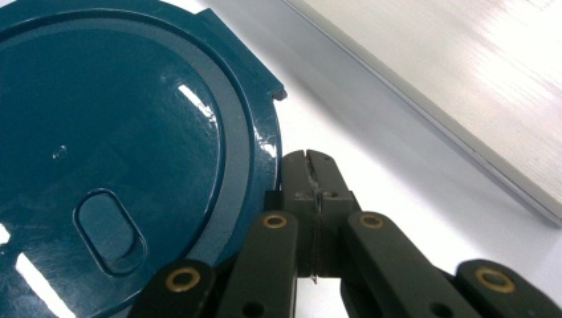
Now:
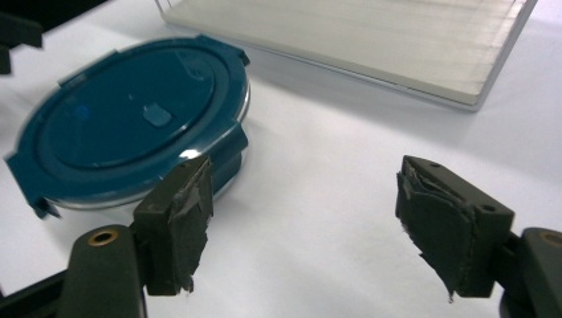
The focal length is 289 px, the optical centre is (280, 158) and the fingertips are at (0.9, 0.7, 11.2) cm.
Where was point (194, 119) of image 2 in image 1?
[178, 258]
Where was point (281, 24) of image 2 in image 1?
out of view
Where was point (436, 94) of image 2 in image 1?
[527, 192]
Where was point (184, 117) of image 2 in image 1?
[161, 251]
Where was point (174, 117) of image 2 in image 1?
[138, 242]
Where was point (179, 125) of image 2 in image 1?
[154, 271]
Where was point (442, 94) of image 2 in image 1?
[533, 195]
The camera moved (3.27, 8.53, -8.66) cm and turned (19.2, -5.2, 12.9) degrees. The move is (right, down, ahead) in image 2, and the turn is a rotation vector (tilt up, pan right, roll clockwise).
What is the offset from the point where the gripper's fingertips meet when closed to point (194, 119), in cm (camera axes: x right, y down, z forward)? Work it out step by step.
Match in image 1: (178, 258)
Lens distortion: small
Without the rotation = (178, 258) rotated by (-19.2, 5.2, -12.9) degrees = (230, 404)
Parallax in y = 404 − 119 = 285 px
Pixels from centre = 404 − 158 = 246 px
Depth = (focal length × move down − pixels from centre × move ahead) ÷ parallax = (289 × 8.53 − 246 × (-8.66)) ÷ 285 = (2465.17 − (-2130.36)) ÷ 285 = 4595.53 ÷ 285 = 16.1 cm
Right of the camera = (x − centre x) × depth ÷ focal length = (194 − 280) × 16.1 ÷ 289 = -4.8 cm
Down from the camera = (y − centre y) × depth ÷ focal length = (119 − 158) × 16.1 ÷ 289 = -2.2 cm
From the fingertips = (right, down, depth) − fingertips = (-4.8, -2.2, 16.1) − (0.9, 0.7, 11.2) = (-5.7, -2.9, 4.9) cm
Between the fingers? no
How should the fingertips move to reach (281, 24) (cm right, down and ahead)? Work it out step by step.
Match in image 1: out of view, so can't triangulate
Depth ≈ 32.8 cm
Right of the camera = (x − centre x) × depth ÷ focal length = (281 − 280) × 32.8 ÷ 289 = 0.1 cm
Down from the camera = (y − centre y) × depth ÷ focal length = (24 − 158) × 32.8 ÷ 289 = -15.2 cm
From the fingertips = (right, down, depth) − fingertips = (0.1, -15.2, 32.8) − (0.9, 0.7, 11.2) = (-0.8, -15.9, 21.6) cm
Between the fingers? no
